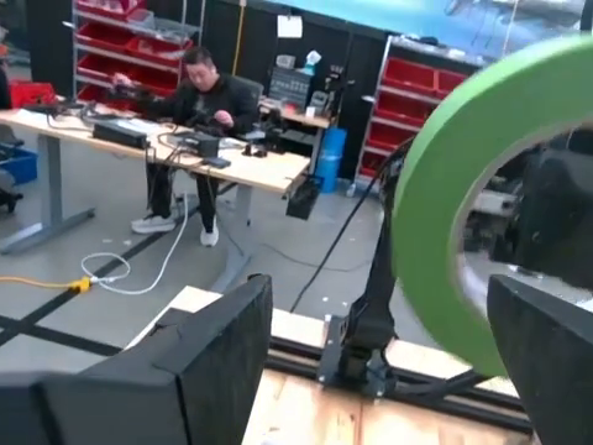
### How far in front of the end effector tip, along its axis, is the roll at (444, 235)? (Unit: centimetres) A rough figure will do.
About 2 cm.

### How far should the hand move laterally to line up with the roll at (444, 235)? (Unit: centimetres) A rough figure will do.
2 cm right.

